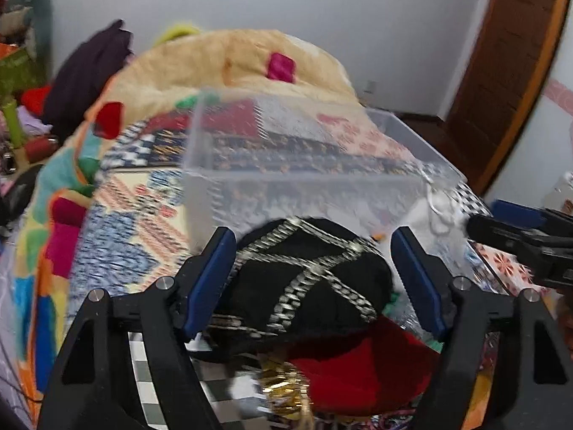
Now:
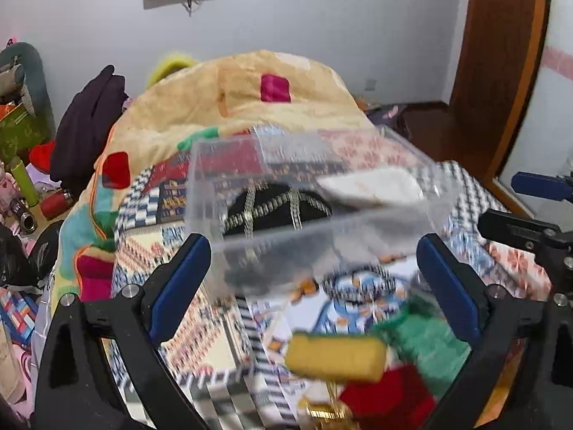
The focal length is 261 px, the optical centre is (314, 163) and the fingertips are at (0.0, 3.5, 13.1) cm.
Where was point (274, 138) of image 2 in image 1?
[274, 111]
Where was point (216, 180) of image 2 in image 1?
[214, 135]
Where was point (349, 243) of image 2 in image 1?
[342, 214]
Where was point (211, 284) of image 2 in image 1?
[195, 226]
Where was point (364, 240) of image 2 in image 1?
[358, 214]
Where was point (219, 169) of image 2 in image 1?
[217, 127]
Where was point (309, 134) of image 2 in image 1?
[309, 115]
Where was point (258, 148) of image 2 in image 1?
[259, 116]
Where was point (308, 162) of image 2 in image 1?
[306, 139]
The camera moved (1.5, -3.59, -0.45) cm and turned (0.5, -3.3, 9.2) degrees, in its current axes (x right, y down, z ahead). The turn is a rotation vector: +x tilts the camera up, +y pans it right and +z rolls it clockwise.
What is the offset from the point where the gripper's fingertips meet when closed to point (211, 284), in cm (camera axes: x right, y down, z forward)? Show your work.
In image 1: (195, 226)
Lens distortion: too large to triangulate
Depth ≈ 17.5 cm
Right of the camera ≈ -8.0 cm
Down from the camera ≈ 9.4 cm
From the fingertips = (right, down, depth) - fingertips = (-8.0, 9.4, 17.5) - (0.0, 3.5, 13.1) = (-8.0, 5.9, 4.4) cm
Would the fingertips close on that exact spot? no
